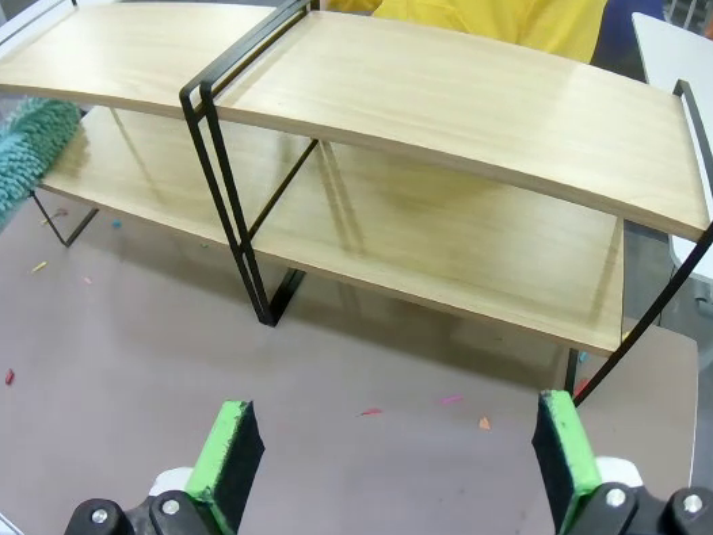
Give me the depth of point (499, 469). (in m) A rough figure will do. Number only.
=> 0.52
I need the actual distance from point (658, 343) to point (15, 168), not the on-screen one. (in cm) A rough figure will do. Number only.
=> 92
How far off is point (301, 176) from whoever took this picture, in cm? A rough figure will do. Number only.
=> 58
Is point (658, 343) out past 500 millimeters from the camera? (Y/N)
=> Y
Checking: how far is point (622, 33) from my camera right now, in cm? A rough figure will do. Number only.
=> 143
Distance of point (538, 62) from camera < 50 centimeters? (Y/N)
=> Y
